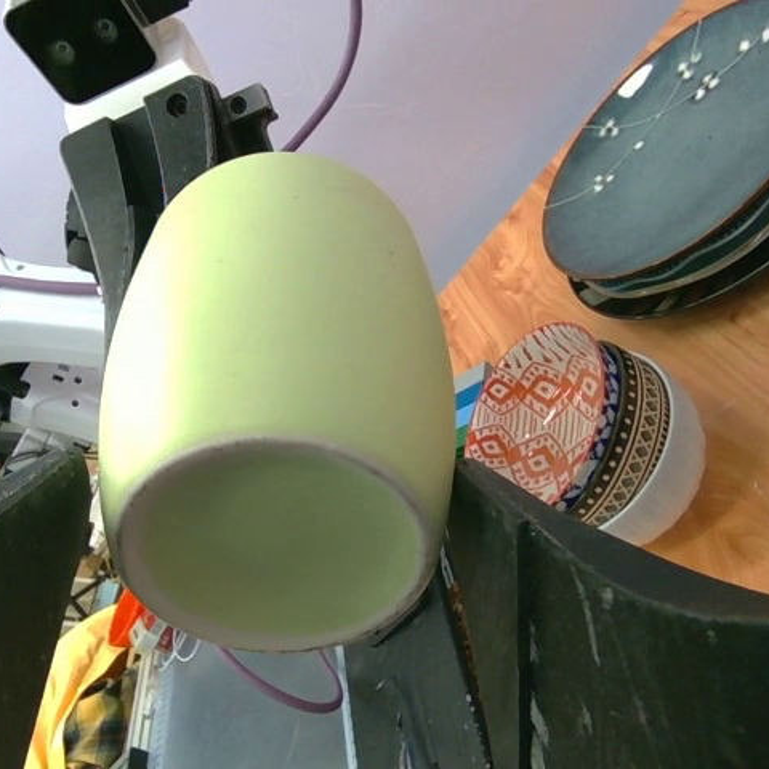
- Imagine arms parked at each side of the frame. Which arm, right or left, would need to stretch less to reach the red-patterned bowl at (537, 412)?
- right
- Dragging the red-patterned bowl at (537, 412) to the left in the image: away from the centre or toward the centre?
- toward the centre
